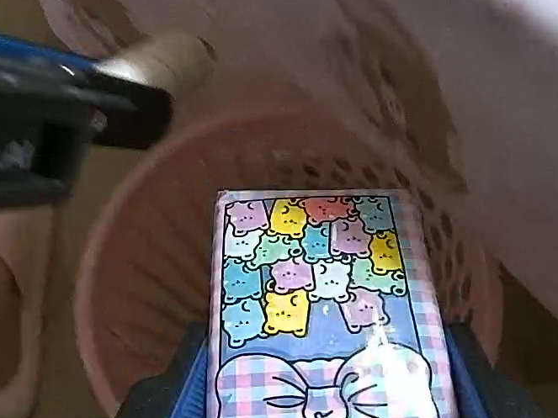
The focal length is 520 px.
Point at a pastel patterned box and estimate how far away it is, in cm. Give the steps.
Location: (328, 353)
Edge pixels: (210, 335), (442, 333)
Apparent span = sqrt((442 - 210)^2 + (335 - 333)^2) = 232 px
Physical span ≈ 4.9 cm
Depth = focal length * physical span / apparent span = 520 * 4.9 / 232 = 11.0 cm
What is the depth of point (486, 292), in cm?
28.7
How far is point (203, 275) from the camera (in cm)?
43.4
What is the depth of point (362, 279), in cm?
11.5
